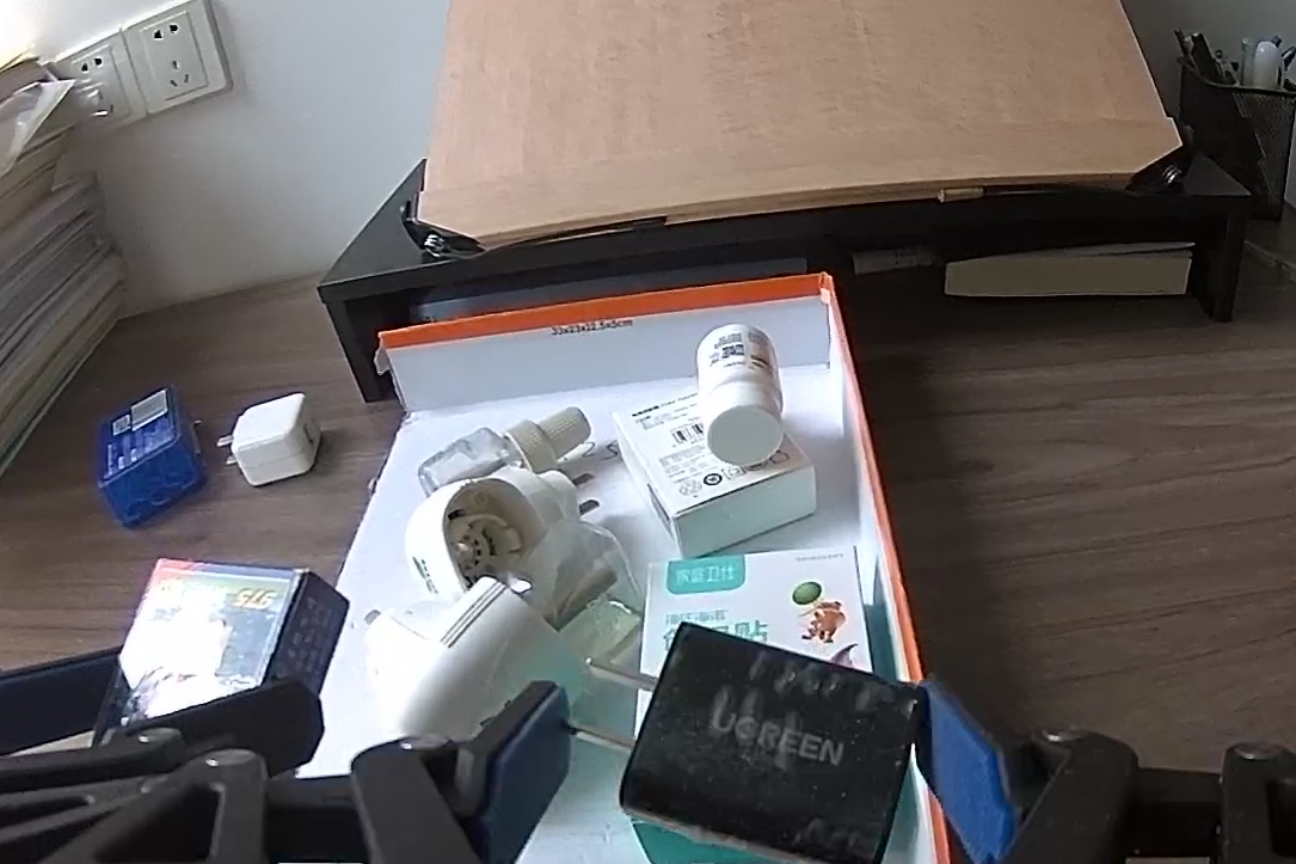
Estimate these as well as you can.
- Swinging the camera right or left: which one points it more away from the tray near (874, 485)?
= left
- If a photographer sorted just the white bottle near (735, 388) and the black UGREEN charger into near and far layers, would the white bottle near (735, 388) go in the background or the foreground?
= the background
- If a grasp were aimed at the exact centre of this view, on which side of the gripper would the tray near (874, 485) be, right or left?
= right
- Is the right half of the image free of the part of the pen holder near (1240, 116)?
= no
